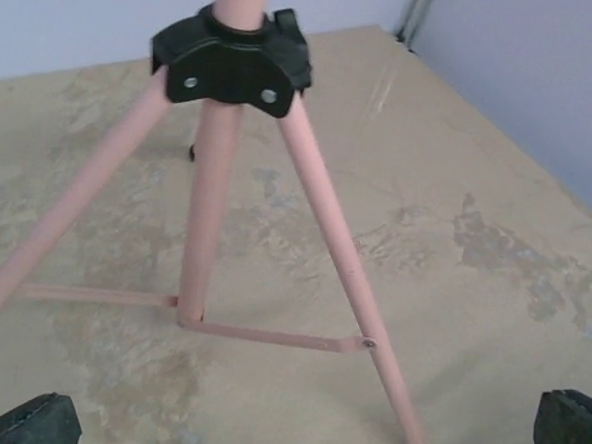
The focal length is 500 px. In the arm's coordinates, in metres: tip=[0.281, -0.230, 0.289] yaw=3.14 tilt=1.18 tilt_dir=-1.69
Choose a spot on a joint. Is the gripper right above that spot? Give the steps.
Joint: pixel (259, 67)
Going straight down, the gripper lands: below the image
Gap right in the image ≈ -0.014 m
Gap up in the image ≈ 0.143 m
Image right, in the arm's axes = (cos(yaw), sin(yaw)) = (cos(3.14), sin(3.14)) = (-1.000, 0.002)
Image up, in the arm's axes = (-sin(yaw), cos(yaw)) = (-0.002, -1.000)
Move = gap right · image right + gap up · image up = -0.014 · (-1.000, 0.002) + 0.143 · (-0.002, -1.000) = (0.014, -0.143) m
New position = tip + move = (0.281, -0.230) + (0.014, -0.143) = (0.295, -0.373) m
Length of the move = √(0.014² + (-0.143)²) = 0.144 m
Lined up (within 0.02 m)? 0.144 ≥ 0.02, so no
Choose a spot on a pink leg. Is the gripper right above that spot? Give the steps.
Pink leg: pixel (295, 128)
Going straight down, the gripper lands: below the image
Gap right in the image ≈ 0.006 m
Gap up in the image ≈ 0.141 m
Image right, in the arm's axes = (cos(yaw), sin(yaw)) = (cos(3.14), sin(3.14)) = (-1.000, 0.002)
Image up, in the arm's axes = (-sin(yaw), cos(yaw)) = (-0.002, -1.000)
Move = gap right · image right + gap up · image up = 0.006 · (-1.000, 0.002) + 0.141 · (-0.002, -1.000) = (-0.006, -0.141) m
New position = tip + move = (0.281, -0.230) + (-0.006, -0.141) = (0.275, -0.371) m
Length of the move = √((-0.006)² + (-0.141)²) = 0.141 m
Lined up (within 0.02 m)? 0.141 ≥ 0.02, so no
